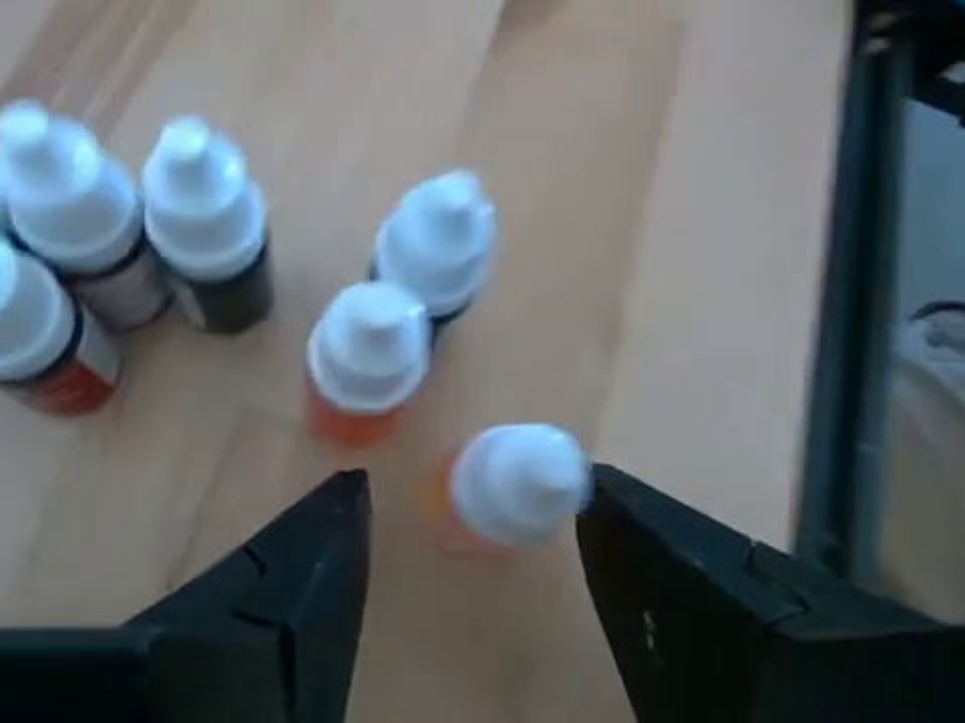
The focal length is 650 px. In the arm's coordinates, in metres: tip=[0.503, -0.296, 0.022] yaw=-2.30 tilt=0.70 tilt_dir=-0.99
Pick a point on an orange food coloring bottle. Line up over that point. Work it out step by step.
Orange food coloring bottle: at (513, 489)
Spot straight below the gripper: (467, 483)
Gap right in the image ≈ 0.002 m
Gap up in the image ≈ -0.004 m
Image right, in the arm's axes = (cos(yaw), sin(yaw)) = (cos(-2.30), sin(-2.30)) = (-0.666, -0.746)
Image up, in the arm's axes = (-sin(yaw), cos(yaw)) = (0.746, -0.666)
Move = gap right × image right + gap up × image up = 0.002 × (-0.666, -0.746) + (-0.004) × (0.746, -0.666) = (-0.004, 0.001) m
New position = tip + move = (0.503, -0.296) + (-0.004, 0.001) = (0.499, -0.295) m
Distance to move = √((-0.004)² + 0.001²) = 0.004 m
Lined up to begin with (within 0.02 m)? 0.004 < 0.02, so yes
